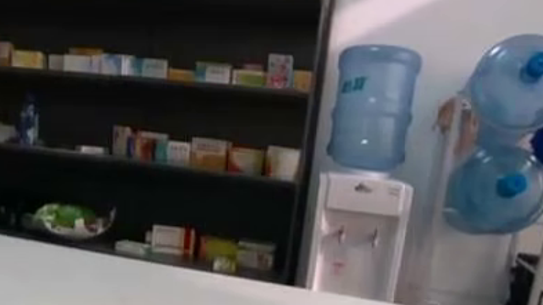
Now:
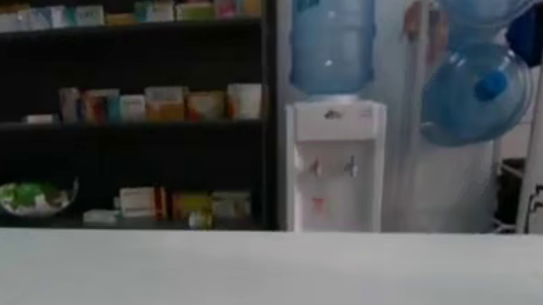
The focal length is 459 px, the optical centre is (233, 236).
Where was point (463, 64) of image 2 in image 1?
[488, 161]
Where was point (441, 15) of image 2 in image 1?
[472, 115]
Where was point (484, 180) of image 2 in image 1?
[498, 269]
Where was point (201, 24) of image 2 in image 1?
[254, 90]
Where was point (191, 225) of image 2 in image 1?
[215, 269]
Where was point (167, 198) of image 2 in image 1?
[196, 240]
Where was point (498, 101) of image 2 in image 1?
[517, 199]
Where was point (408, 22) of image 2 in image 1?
[441, 117]
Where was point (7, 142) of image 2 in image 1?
[57, 166]
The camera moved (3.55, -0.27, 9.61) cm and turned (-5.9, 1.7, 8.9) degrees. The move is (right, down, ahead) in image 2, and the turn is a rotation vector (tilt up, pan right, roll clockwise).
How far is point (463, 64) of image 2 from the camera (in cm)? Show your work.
Match in image 1: (488, 161)
Lens distortion: small
With the camera's turn undone = (488, 161) rotated by (5.9, -1.7, -8.9) degrees = (459, 75)
Disparity in y = 75 - 64 = 11 px
Pixels from centre = 75 - 236 = -161 px
Depth = (focal length * move down - pixels from centre * move ahead) / disparity = (459 * (-0.27) - (-161) * 9.61) / 11 = (-123.93 - (-1547.21)) / 11 = 1423.28 / 11 = 129.4 cm
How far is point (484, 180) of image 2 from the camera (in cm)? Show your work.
Match in image 1: (498, 269)
Lens distortion: small
With the camera's turn undone = (498, 269) rotated by (5.9, -1.7, -8.9) degrees = (479, 182)
Disparity in x = 479 - 484 = -5 px, too small to triangulate
Depth ~ 166.0 cm
